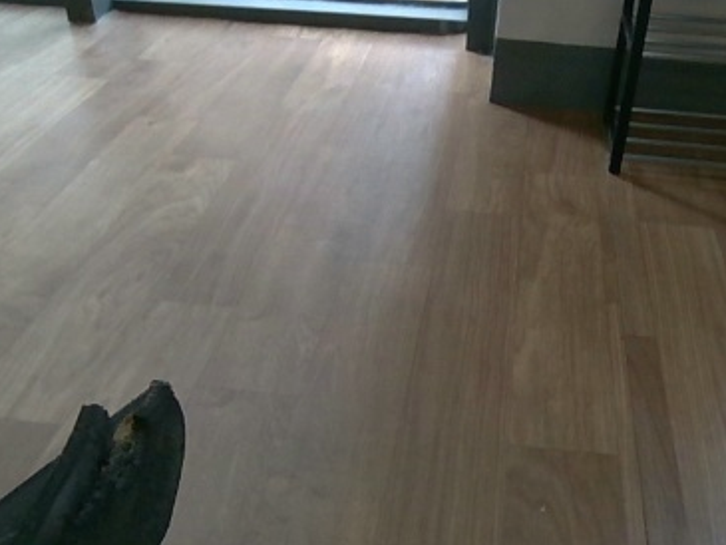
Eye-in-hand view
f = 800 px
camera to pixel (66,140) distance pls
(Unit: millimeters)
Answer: 1323
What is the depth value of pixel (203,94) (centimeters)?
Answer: 147.2
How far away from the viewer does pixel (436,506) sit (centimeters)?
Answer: 70.1
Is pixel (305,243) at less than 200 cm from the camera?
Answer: Yep
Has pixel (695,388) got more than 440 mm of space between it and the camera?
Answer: Yep
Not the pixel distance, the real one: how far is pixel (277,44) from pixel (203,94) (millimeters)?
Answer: 287
